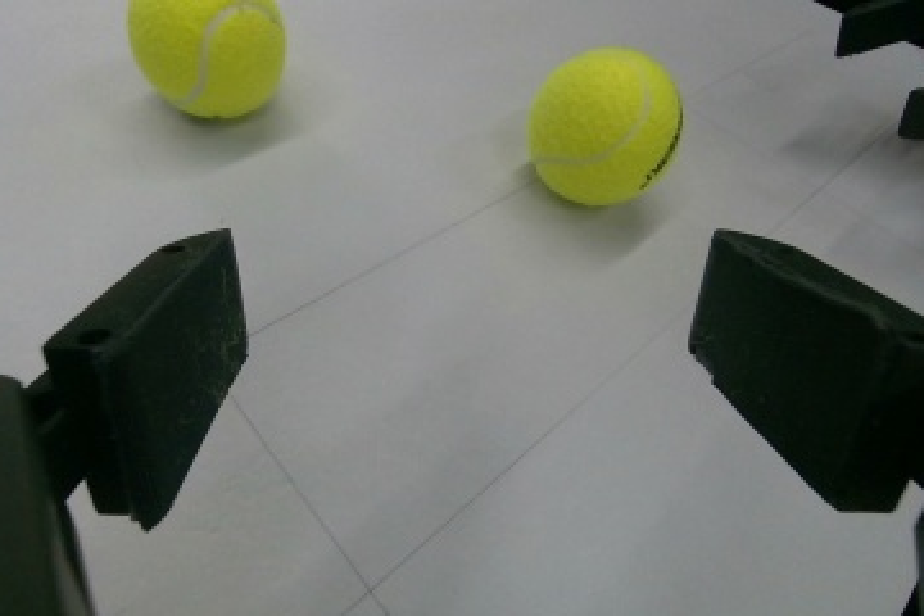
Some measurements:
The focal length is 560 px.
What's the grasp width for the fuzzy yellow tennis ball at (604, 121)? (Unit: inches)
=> 2.4
